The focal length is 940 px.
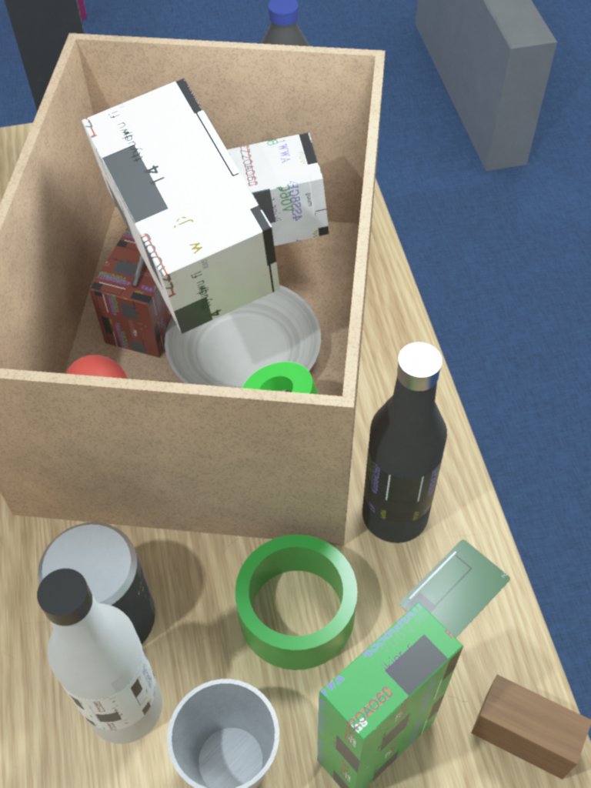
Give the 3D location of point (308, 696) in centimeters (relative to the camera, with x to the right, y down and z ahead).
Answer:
(1.1, 24.2, 75.2)

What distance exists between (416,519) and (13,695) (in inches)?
14.16

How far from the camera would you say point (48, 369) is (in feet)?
2.909

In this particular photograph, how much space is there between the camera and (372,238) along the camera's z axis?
3.399 feet

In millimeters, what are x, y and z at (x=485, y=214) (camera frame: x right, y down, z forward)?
(453, -427, 2226)

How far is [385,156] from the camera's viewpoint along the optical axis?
2.345 m

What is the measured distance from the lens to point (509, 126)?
220.1cm

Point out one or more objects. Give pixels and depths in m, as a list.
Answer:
- bottle (98, 659): 0.605 m
- block (532, 727): 0.688 m

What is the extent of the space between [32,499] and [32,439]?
0.354ft

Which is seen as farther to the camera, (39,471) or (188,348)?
(188,348)

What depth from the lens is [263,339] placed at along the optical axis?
3.112 ft

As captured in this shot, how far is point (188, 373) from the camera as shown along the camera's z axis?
0.910m

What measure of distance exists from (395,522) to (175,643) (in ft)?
0.688

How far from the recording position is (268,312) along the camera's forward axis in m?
0.963

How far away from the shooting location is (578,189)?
2.269 m

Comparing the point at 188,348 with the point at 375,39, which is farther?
the point at 375,39

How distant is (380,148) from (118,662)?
1944mm

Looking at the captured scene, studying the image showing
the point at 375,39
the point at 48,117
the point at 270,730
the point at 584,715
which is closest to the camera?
the point at 270,730
